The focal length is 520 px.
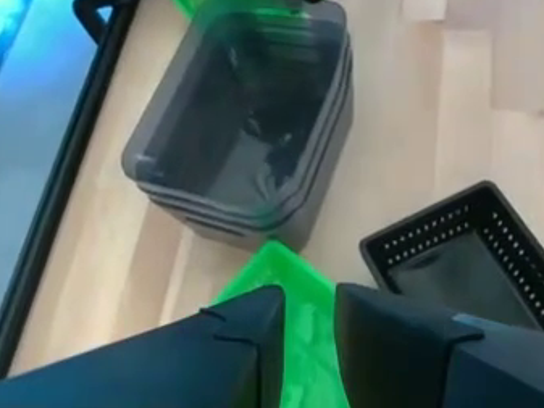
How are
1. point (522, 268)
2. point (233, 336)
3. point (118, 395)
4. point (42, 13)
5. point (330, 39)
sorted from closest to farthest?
1. point (118, 395)
2. point (233, 336)
3. point (522, 268)
4. point (330, 39)
5. point (42, 13)

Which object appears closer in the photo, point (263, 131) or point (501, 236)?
point (501, 236)

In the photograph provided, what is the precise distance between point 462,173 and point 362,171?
0.303 ft

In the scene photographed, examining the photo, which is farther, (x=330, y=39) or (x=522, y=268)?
(x=330, y=39)

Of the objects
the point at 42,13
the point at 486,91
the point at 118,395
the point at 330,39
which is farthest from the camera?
the point at 42,13

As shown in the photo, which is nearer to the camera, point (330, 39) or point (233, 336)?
point (233, 336)

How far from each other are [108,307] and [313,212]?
8.80 inches

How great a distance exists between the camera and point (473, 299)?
1.404 ft

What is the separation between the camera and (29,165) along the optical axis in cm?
186.7

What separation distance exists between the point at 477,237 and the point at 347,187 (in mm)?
128

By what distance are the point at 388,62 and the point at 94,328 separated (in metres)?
0.412

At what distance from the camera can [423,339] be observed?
0.067m

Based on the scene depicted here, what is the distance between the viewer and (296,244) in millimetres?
463

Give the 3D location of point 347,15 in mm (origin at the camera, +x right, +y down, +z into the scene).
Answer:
(88, -218, 617)

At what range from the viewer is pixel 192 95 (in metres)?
0.497

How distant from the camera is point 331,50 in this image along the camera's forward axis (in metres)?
0.481

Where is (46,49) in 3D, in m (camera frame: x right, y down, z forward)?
(-0.934, -0.639, 2.152)

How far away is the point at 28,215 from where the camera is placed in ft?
5.756

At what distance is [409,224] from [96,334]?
311 millimetres

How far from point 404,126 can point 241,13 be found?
0.633ft

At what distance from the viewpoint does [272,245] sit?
16.95 inches

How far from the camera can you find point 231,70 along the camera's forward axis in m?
0.552

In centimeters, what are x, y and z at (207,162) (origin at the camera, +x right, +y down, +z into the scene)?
(-6.5, -4.2, 52.9)
